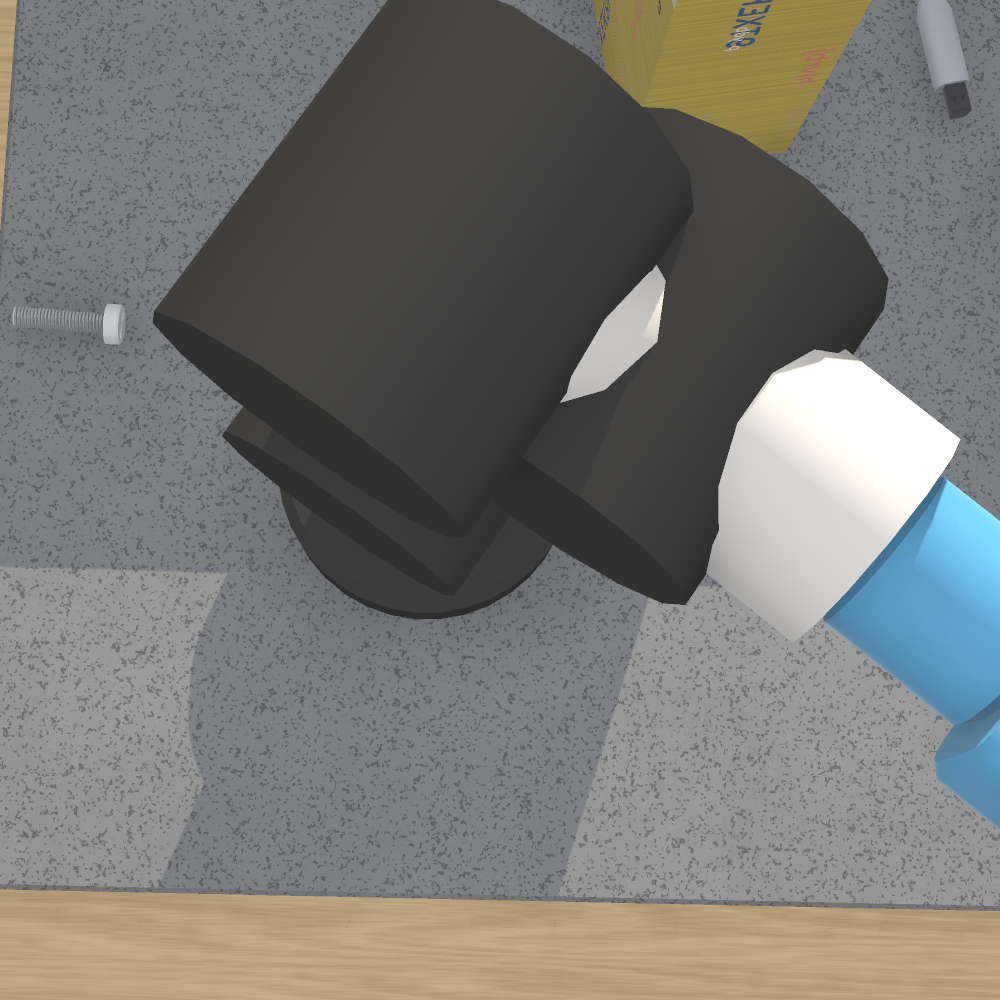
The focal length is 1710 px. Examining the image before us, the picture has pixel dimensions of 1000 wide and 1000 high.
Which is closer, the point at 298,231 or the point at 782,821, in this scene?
the point at 298,231

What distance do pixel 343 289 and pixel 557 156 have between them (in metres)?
0.051

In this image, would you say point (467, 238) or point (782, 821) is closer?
point (467, 238)

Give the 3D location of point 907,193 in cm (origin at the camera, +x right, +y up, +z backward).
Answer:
(16.1, 12.1, -67.4)

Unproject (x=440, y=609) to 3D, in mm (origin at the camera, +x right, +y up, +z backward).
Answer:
(-21, -39, -610)

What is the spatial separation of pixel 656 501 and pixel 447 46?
0.107m

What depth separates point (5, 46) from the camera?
1.503 m

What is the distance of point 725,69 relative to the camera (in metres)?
0.581

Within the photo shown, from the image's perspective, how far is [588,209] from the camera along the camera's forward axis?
344mm

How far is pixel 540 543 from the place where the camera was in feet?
2.008

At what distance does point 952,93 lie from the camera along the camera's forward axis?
2.203ft

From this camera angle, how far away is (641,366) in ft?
1.229

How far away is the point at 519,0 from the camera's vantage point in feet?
2.235

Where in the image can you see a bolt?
(75,321)

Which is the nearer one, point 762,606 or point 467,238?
point 467,238

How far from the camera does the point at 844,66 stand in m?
0.682

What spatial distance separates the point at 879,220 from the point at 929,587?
31.8cm

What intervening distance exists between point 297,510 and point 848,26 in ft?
0.820
